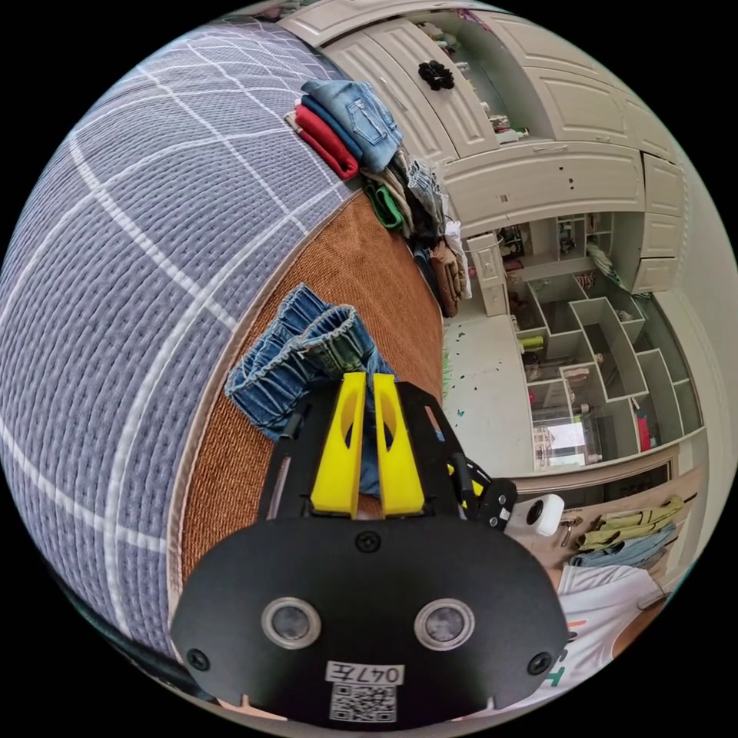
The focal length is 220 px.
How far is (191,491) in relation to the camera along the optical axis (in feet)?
0.471

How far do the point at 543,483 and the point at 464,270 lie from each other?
2.012 meters

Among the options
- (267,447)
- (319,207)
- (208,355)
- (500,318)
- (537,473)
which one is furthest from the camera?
(500,318)

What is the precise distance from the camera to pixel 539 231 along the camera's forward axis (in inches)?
75.26

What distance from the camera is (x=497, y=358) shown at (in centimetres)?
215.9

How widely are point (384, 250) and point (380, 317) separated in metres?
0.276

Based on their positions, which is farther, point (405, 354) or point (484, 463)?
point (484, 463)

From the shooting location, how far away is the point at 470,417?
2.021 m

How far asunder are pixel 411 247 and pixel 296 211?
708 mm

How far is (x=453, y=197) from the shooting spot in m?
1.276

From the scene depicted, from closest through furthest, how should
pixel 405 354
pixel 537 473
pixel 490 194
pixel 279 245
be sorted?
pixel 279 245 < pixel 405 354 < pixel 490 194 < pixel 537 473

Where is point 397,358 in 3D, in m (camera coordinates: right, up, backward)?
(0.072, 0.044, -0.585)

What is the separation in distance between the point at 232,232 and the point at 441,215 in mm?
911

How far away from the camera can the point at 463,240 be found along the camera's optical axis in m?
1.570

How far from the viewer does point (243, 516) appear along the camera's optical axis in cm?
18.5

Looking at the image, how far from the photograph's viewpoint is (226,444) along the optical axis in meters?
0.191

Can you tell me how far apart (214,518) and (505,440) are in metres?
2.185

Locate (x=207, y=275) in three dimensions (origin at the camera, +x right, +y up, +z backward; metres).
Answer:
(-0.186, 0.113, -0.190)

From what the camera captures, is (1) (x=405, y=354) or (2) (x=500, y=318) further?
(2) (x=500, y=318)

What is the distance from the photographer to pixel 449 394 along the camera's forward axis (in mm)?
2258

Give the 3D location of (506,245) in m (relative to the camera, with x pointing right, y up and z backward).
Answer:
(1.718, 1.624, -2.113)

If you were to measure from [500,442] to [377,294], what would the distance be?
190.4 centimetres

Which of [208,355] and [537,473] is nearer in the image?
[208,355]
